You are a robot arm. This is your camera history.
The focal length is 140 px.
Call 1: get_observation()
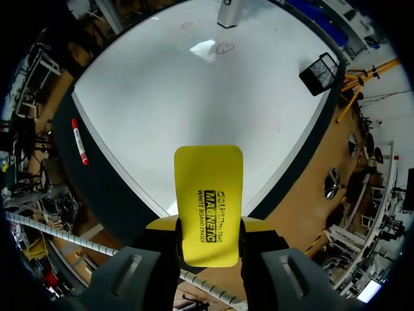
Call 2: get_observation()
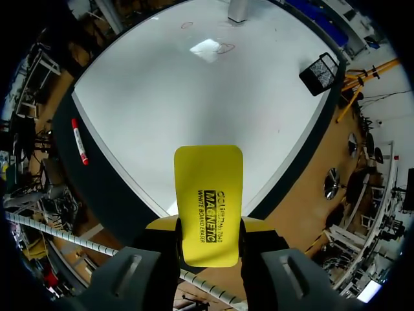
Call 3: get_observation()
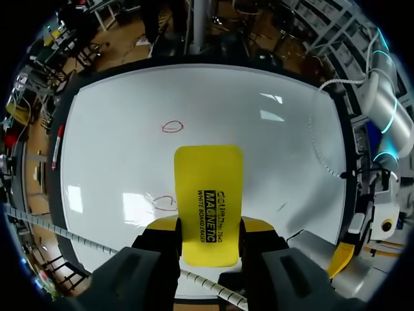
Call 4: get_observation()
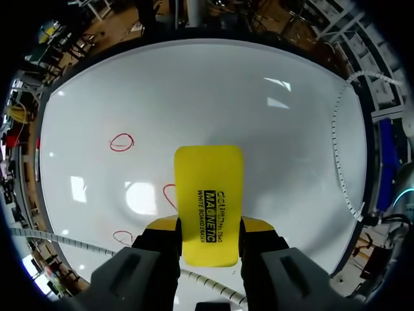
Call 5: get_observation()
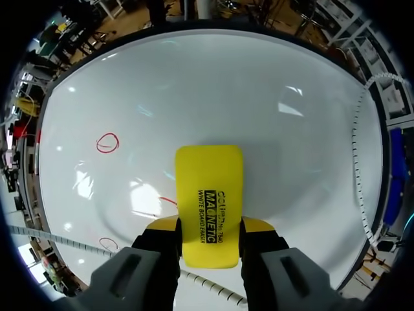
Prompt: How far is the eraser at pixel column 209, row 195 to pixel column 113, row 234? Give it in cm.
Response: 15.2

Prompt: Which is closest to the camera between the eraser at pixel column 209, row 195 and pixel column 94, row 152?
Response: eraser at pixel column 209, row 195

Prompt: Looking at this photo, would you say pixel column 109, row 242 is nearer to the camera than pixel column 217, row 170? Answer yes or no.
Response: no

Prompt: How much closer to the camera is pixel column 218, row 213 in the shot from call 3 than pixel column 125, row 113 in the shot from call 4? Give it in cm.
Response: 6.5

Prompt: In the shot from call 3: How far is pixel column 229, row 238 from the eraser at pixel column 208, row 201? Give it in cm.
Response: 3.3

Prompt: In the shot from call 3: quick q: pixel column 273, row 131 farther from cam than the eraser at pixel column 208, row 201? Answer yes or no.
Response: yes

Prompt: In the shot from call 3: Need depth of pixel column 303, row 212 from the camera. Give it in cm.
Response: 25.3

